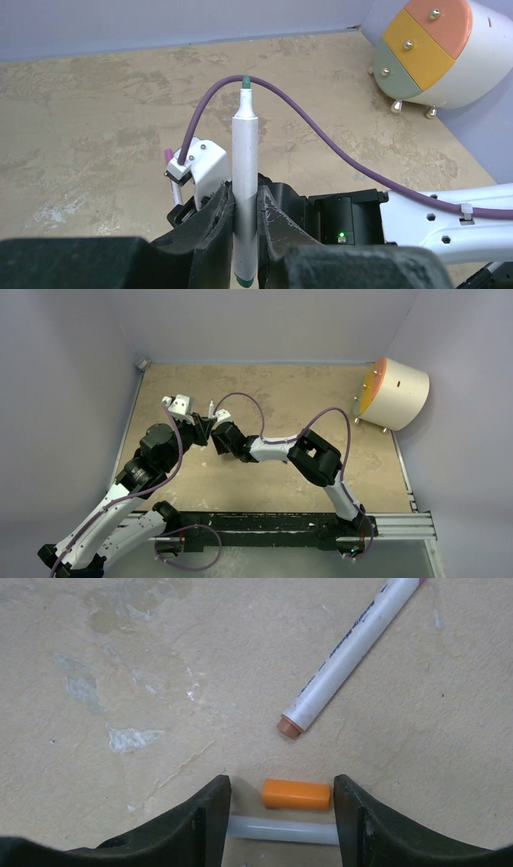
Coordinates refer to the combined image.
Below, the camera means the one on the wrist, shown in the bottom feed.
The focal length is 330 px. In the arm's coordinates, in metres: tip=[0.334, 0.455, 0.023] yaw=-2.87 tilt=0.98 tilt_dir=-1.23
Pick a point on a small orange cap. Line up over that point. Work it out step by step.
Small orange cap: pixel (297, 794)
Going straight down, the gripper lands at: (281, 781)
Offset right in the image ≈ 0.007 m
Offset up in the image ≈ -0.006 m
Image right, in the arm's axes = (cos(yaw), sin(yaw)) = (cos(-2.87), sin(-2.87)) = (-0.963, -0.268)
Image up, in the arm's axes = (-sin(yaw), cos(yaw)) = (0.268, -0.963)
Move = offset right × image right + offset up × image up = 0.007 × (-0.963, -0.268) + (-0.006) × (0.268, -0.963) = (-0.008, 0.004) m
Target = tip + move = (0.334, 0.455) + (-0.008, 0.004) = (0.326, 0.459) m
Distance to move = √((-0.008)² + 0.004²) = 0.009 m
Lined up to begin with (within 0.02 m)? 0.009 < 0.02, so yes
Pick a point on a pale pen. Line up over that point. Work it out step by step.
Pale pen: pixel (283, 829)
Going straight down, the gripper lands at: (281, 781)
Offset right in the image ≈ 0.000 m
Offset up in the image ≈ -0.023 m
Image right, in the arm's axes = (cos(yaw), sin(yaw)) = (cos(-2.87), sin(-2.87)) = (-0.963, -0.268)
Image up, in the arm's axes = (-sin(yaw), cos(yaw)) = (0.268, -0.963)
Move = offset right × image right + offset up × image up = 0.000 × (-0.963, -0.268) + (-0.023) × (0.268, -0.963) = (-0.006, 0.022) m
Target = tip + move = (0.334, 0.455) + (-0.006, 0.022) = (0.328, 0.477) m
Distance to move = √((-0.006)² + 0.022²) = 0.023 m
Lined up to begin with (within 0.02 m)? 0.023 ≥ 0.02, so no
